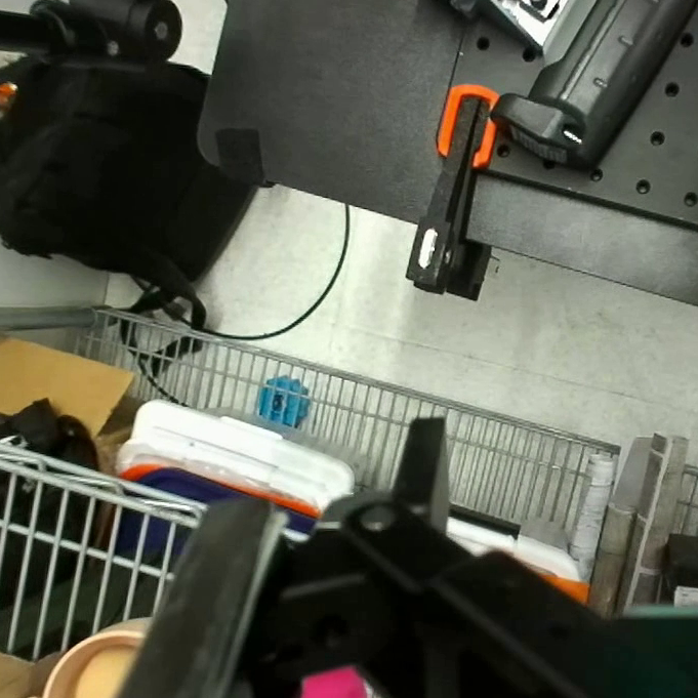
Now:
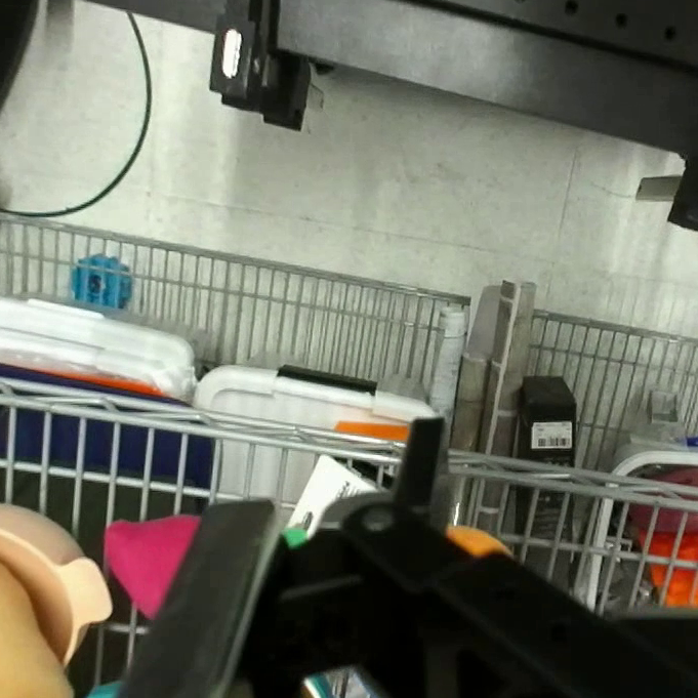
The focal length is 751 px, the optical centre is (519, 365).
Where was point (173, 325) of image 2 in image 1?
[339, 447]
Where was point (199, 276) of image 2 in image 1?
[367, 404]
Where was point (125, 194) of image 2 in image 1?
[314, 324]
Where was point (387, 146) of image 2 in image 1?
[552, 294]
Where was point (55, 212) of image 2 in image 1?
[255, 336]
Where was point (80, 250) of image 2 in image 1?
[270, 372]
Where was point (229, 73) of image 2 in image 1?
[423, 264]
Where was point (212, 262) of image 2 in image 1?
[381, 393]
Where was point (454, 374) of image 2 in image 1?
[598, 524]
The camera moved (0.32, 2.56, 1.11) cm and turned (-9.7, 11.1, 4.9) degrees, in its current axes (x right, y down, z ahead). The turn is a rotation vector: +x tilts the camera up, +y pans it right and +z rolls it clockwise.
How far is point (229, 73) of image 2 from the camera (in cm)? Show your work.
Match in image 1: (423, 264)
Lens distortion: small
Corrected for the turn = (423, 264) rotated by (9.7, -11.1, -4.9) degrees = (247, 138)
Parallax in y = 138 - 73 = 65 px
Pixels from centre = 138 - 365 = -227 px
Depth = (focal length · move down - pixels from centre · move ahead) / parallax = (751 · 2.56 - (-227) · 1.11) / 65 = (1922.56 - (-251.97)) / 65 = 2174.53 / 65 = 33.5 cm
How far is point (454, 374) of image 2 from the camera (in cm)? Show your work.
Match in image 1: (598, 524)
Lens distortion: small
Corrected for the turn = (598, 524) rotated by (9.7, -11.1, -4.9) degrees = (459, 393)
Parallax in y = 393 - 374 = 19 px
Pixels from centre = 393 - 365 = 28 px
Depth = (focal length · move down - pixels from centre · move ahead) / parallax = (751 · 2.56 - 28 · 1.11) / 19 = (1922.56 - 31.08) / 19 = 1891.48 / 19 = 99.6 cm
